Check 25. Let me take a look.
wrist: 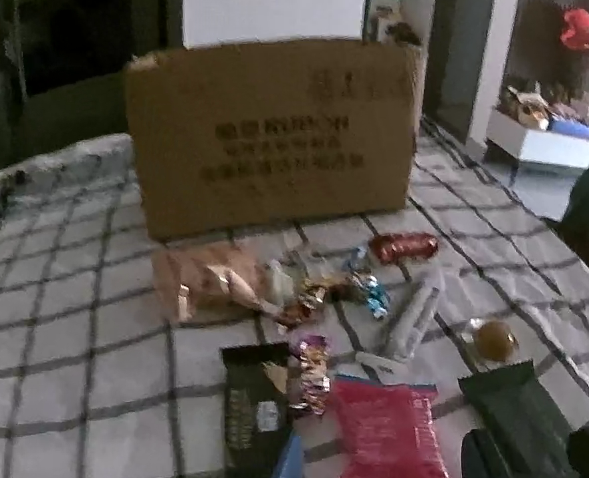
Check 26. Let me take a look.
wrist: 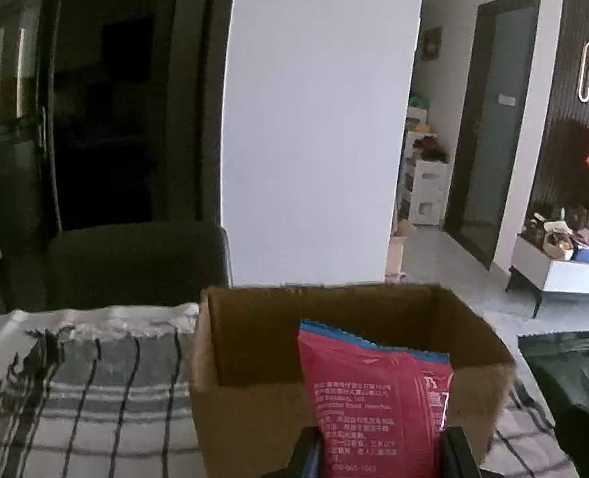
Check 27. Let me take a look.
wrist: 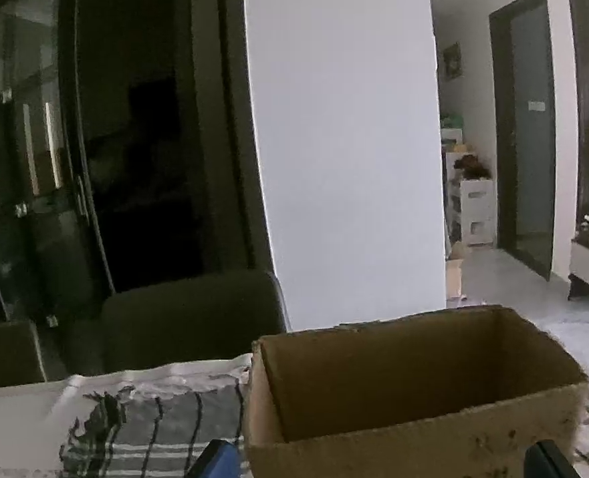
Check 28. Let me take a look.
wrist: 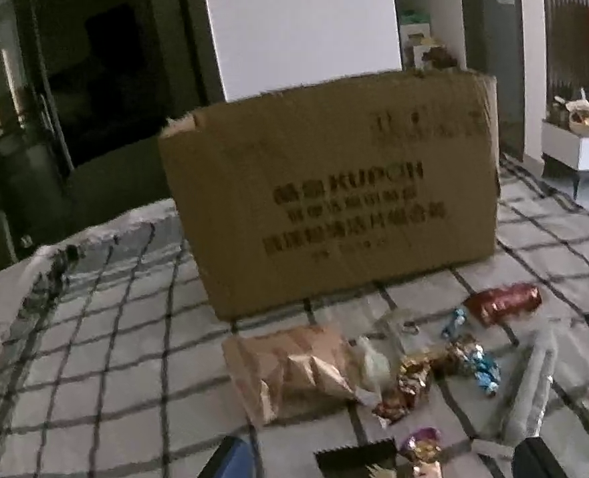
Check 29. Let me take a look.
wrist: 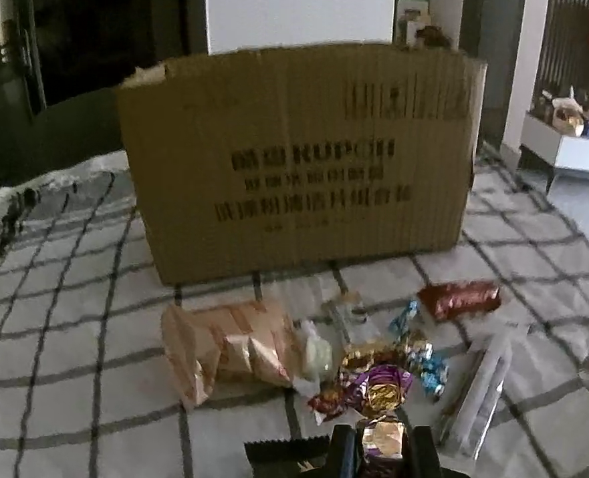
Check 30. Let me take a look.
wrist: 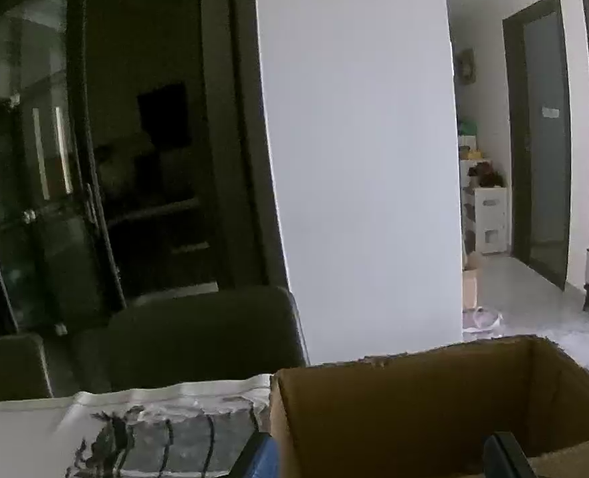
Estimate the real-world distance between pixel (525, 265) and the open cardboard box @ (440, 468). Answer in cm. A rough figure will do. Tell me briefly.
About 309 cm, straight-line.
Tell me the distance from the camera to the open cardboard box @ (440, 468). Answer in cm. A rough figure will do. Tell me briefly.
Somewhere near 33 cm.
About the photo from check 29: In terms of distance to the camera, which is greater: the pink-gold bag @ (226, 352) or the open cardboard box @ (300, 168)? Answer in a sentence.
The open cardboard box is the more distant one.
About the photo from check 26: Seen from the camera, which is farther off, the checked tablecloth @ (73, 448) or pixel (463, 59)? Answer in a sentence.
That would be pixel (463, 59).
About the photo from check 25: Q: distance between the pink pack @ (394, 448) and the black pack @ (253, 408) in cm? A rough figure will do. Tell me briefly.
roughly 8 cm
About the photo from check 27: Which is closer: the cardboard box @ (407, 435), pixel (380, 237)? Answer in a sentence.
The cardboard box @ (407, 435) is closer to the camera.
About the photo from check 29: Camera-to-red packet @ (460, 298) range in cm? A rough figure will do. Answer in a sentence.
It's roughly 24 cm from the lens.
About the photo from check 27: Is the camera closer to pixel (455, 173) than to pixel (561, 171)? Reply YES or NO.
NO.
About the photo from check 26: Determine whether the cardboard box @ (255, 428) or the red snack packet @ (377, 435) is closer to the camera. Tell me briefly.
The red snack packet, it seems.
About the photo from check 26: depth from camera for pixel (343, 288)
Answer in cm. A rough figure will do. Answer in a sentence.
It's roughly 38 cm from the lens.
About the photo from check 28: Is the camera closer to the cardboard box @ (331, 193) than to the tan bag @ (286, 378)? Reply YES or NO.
NO.
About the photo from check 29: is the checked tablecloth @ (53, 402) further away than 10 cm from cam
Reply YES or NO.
YES.
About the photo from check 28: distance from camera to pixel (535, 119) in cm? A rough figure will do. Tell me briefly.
224 cm.
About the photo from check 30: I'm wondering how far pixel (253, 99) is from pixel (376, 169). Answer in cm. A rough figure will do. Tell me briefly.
Looks like 45 cm.
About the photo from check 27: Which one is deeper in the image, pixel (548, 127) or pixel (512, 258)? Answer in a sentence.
My answer is pixel (512, 258).
